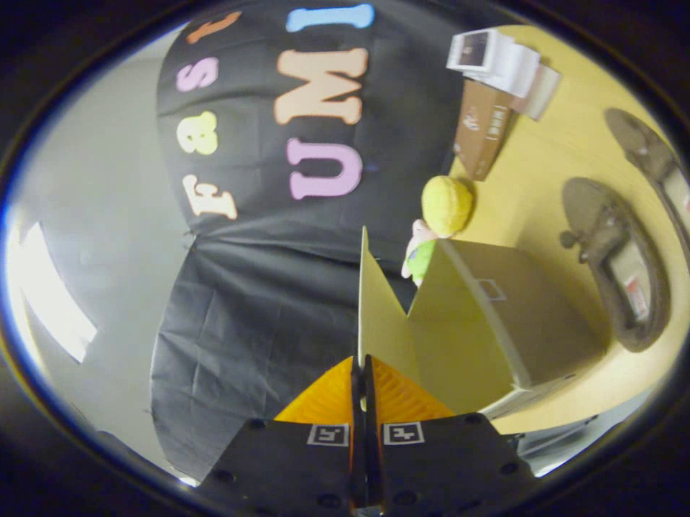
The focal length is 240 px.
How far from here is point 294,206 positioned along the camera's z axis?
1.11 m

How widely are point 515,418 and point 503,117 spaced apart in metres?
0.62

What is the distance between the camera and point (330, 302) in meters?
1.18

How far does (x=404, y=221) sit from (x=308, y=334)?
764 mm

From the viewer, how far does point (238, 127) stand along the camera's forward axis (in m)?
0.77

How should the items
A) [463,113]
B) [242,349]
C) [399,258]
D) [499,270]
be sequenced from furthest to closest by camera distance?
1. [399,258]
2. [242,349]
3. [463,113]
4. [499,270]

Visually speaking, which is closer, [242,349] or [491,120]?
[491,120]

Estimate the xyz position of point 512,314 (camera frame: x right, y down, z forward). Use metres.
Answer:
(0.157, 0.059, 0.176)

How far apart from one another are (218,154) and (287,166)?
0.36 m

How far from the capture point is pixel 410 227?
3.642ft

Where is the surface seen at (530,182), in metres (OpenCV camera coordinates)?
(0.326, -0.164, 0.302)

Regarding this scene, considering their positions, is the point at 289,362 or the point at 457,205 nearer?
the point at 457,205

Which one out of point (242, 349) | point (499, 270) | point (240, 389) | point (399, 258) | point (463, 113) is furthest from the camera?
point (399, 258)

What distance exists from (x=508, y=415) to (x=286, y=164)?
3.767ft

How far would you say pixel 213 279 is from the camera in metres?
1.21

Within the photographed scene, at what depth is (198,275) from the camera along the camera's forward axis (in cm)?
122.8

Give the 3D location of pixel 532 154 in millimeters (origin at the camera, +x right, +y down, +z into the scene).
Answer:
(332, -227, 284)

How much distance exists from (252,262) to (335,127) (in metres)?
0.94

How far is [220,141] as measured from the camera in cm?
82.8

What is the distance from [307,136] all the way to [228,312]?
1008 millimetres

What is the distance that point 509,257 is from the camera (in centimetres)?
28.5

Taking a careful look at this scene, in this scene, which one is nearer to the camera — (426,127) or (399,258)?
(426,127)

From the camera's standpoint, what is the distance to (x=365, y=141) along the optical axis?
794 mm
